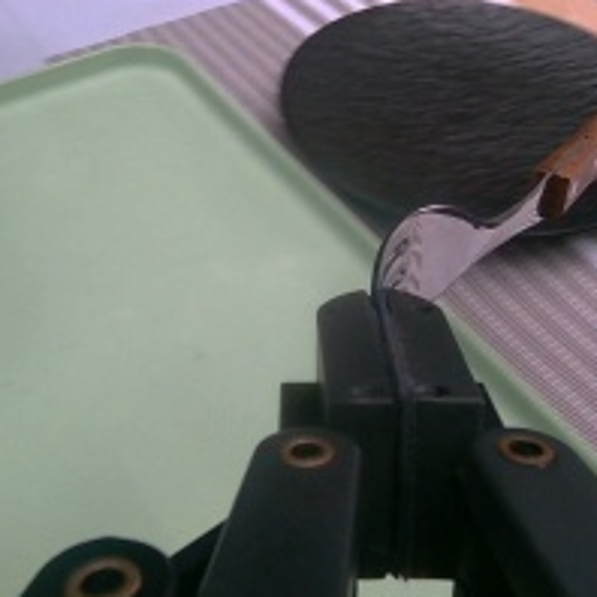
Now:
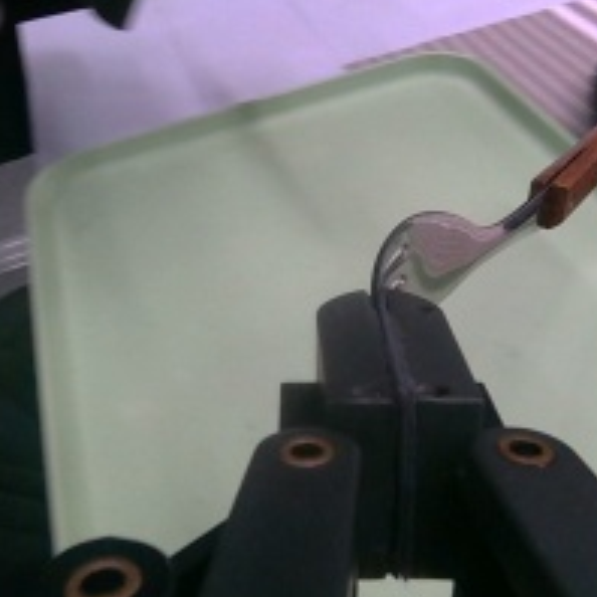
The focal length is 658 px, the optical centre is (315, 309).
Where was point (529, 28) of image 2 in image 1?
[236, 17]
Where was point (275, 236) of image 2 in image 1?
out of view
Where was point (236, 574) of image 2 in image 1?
on the gripper
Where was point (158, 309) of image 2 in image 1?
out of view
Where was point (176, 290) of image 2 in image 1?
out of view
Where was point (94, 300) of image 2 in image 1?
out of view
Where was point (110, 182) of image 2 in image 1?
out of view
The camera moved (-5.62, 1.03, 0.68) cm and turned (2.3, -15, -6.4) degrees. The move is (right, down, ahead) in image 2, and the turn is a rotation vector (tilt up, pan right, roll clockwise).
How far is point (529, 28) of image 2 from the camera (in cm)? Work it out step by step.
Match in image 1: (236, 17)
Lens distortion: small
With the camera's turn undone = (236, 17) rotated by (-2.3, 15, 6.4) degrees = (440, 48)
Parallax in x = 440 - 529 = -89 px
Pixels from centre = 440 - 315 = 125 px
Depth = (focal length * move right - pixels from centre * move ahead) / parallax = (658 * (-5.62) - 125 * 0.68) / (-89) = (-3697.96 - 85) / (-89) = -3782.96 / (-89) = 42.5 cm
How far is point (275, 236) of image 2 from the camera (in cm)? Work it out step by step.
Match in image 1: out of view, so can't triangulate
Depth by eye ≈ 31.4 cm
